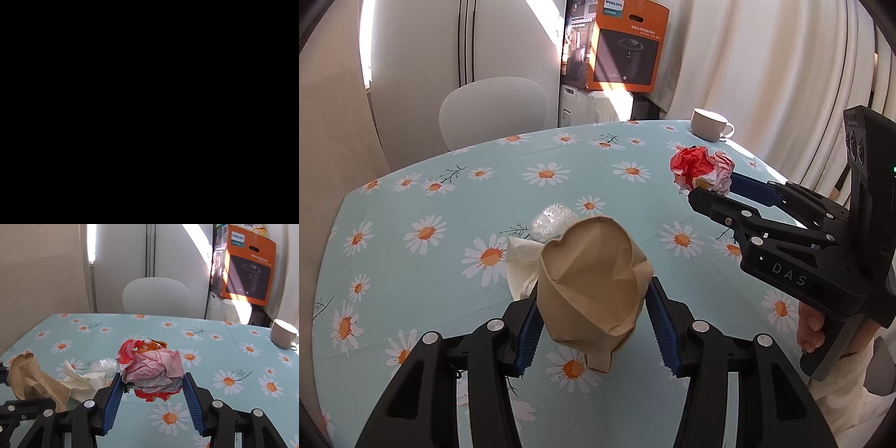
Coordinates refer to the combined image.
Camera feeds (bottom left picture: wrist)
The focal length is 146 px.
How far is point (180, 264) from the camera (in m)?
1.02
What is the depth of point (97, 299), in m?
1.24
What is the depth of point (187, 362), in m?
0.28
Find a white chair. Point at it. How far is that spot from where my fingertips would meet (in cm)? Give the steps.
Where the fingertips would meet: at (151, 380), depth ≈ 12.9 cm
White chair: at (155, 296), depth ≈ 82.7 cm
Ahead = object depth - fingertip depth = 82.7 - 12.9 = 69.8 cm
Right of the fingertips ≈ 2.7 cm
Down from the fingertips ≈ -29.7 cm
Straight-line distance = √(ahead² + right² + down²) = √(69.8² + 2.7² + (-29.7)²) = 75.9 cm
